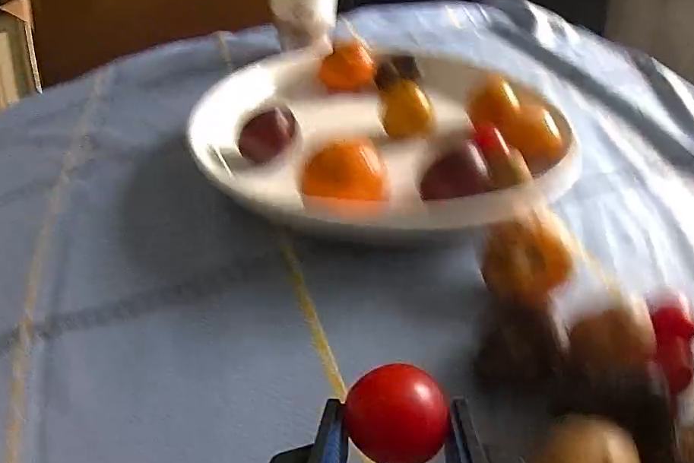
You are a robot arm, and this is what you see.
From the camera, which is not to the right of the other, the small red tomato near (394, 414) or the tan fruit near (589, 462)?
1: the small red tomato 2: the tan fruit
1: the small red tomato

After a 90-degree counterclockwise rotation of the image, is the tan fruit near (589, 462) positioned below or above the small red tomato near (394, 414)?
1: above 2: below
1: above

